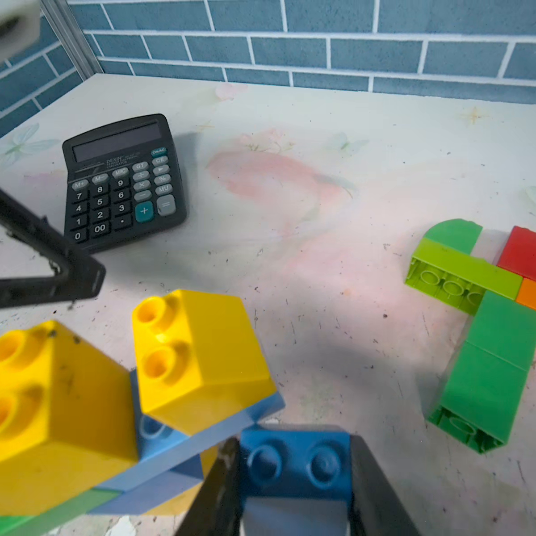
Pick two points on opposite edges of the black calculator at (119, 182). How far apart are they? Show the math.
Real span ≈ 12.1 cm
Endpoints: (66, 196), (178, 168)
Span in pixels = sqrt((178 - 66)^2 + (196 - 168)^2) = 115 px
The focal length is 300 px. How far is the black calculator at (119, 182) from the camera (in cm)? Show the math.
Depth = focal length * real span / span in pixels = 300 * 12.1 / 115 = 31.6 cm
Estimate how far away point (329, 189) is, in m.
0.310
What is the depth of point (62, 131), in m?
0.464
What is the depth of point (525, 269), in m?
0.194
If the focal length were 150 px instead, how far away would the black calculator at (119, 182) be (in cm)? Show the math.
Depth = focal length * real span / span in pixels = 150 * 12.1 / 115 = 15.8 cm
